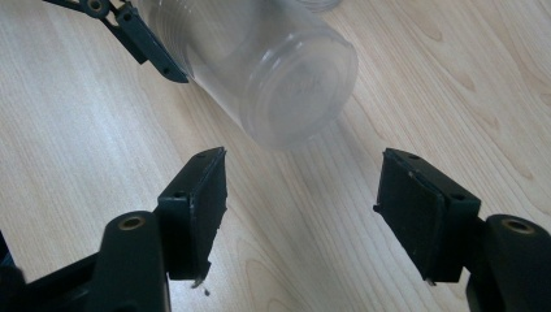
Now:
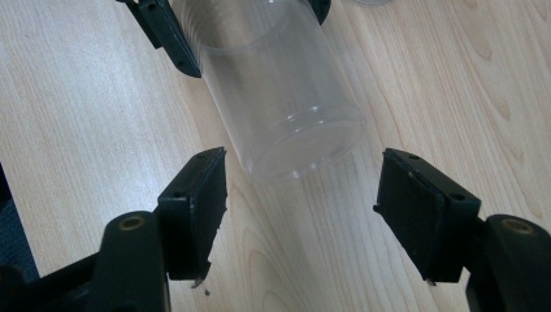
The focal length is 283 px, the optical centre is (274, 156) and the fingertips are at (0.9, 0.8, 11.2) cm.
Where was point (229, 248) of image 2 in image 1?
[224, 260]
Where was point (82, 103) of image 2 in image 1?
[66, 145]
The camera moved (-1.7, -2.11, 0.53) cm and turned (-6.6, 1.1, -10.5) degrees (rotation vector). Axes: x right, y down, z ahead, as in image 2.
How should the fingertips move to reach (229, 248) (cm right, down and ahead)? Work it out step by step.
Match in image 1: (224, 260)
Lens distortion: small
Without the rotation = (224, 260) rotated by (6.6, -1.1, 10.5) degrees = (205, 214)
Parallax in y = 214 - 248 = -34 px
Pixels from centre = 214 - 156 = 58 px
Depth = (focal length * move down - pixels from centre * move ahead) / parallax = (283 * (-2.11) - 58 * 0.53) / (-34) = (-597.13 - 30.74) / (-34) = -627.87 / (-34) = 18.5 cm
Right of the camera = (x - centre x) * depth / focal length = (229 - 274) * 18.5 / 283 = -2.9 cm
Down from the camera = (y - centre y) * depth / focal length = (248 - 156) * 18.5 / 283 = 6.0 cm
Offset = (right, down, depth) - fingertips = (-2.9, 6.0, 18.5) - (0.9, 0.8, 11.2) = (-3.8, 5.2, 7.3) cm
Between the fingers? no
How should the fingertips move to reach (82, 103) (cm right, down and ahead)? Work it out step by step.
Match in image 1: (66, 145)
Lens distortion: small
Without the rotation = (66, 145) rotated by (6.6, -1.1, 10.5) degrees = (62, 72)
Parallax in y = 72 - 103 = -31 px
Pixels from centre = 72 - 156 = -84 px
Depth = (focal length * move down - pixels from centre * move ahead) / parallax = (283 * (-2.11) - (-84) * 0.53) / (-31) = (-597.13 - (-44.52)) / (-31) = -552.61 / (-31) = 17.8 cm
Right of the camera = (x - centre x) * depth / focal length = (82 - 274) * 17.8 / 283 = -12.1 cm
Down from the camera = (y - centre y) * depth / focal length = (103 - 156) * 17.8 / 283 = -3.3 cm
Offset = (right, down, depth) - fingertips = (-12.1, -3.3, 17.8) - (0.9, 0.8, 11.2) = (-13.0, -4.1, 6.6) cm
Between the fingers? no
